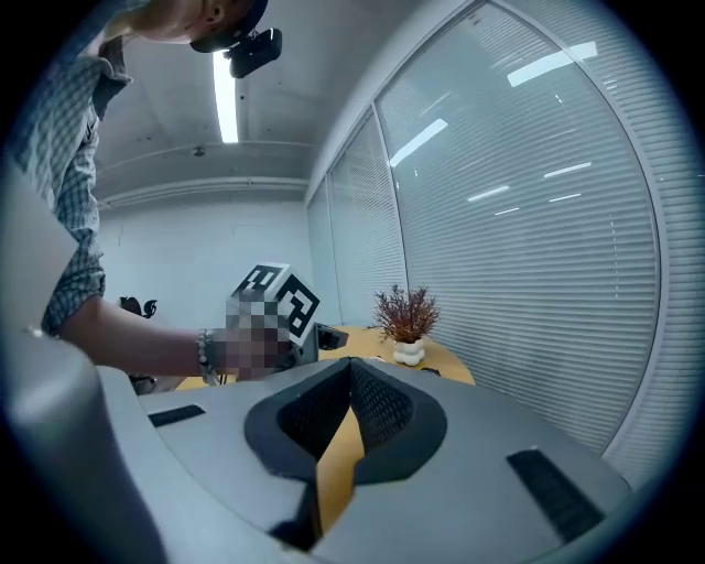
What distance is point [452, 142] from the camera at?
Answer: 21.2 in
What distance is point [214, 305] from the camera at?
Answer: 90.0 in
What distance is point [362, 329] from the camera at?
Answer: 36.5 in
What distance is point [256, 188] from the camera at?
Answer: 88.6 in
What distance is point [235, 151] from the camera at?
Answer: 79.5 in
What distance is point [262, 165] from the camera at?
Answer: 94.8 in
